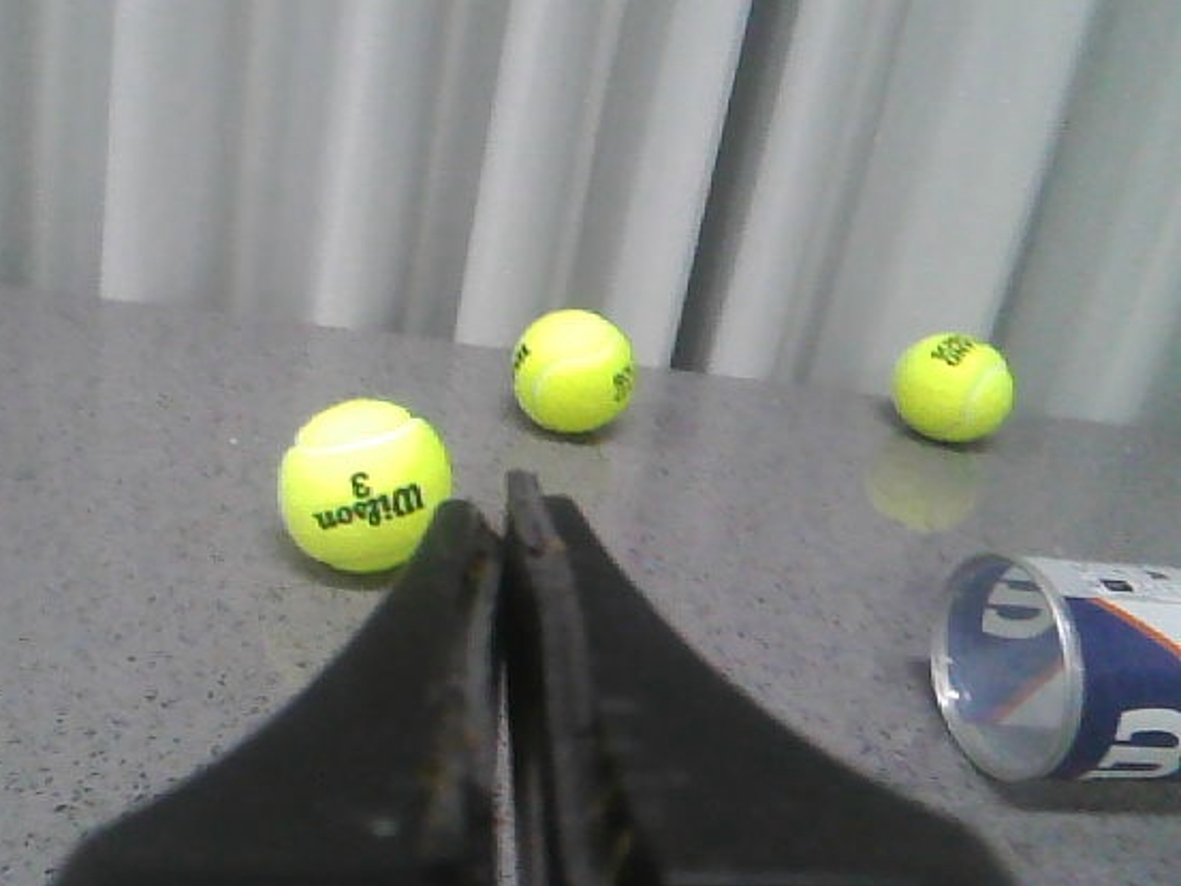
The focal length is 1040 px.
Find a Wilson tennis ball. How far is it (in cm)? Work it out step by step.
Position in the image: (951, 381)
Opposite edges: (952, 334), (952, 440)
Span in the image = 440 - 334 = 106 px
Physical span: about 6.4 cm
Distance = focal length * physical span / span in the image = 1040 * 6.4 / 106 = 62.8 cm
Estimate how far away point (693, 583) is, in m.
0.448
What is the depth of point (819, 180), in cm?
67.6
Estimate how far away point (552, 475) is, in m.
0.526
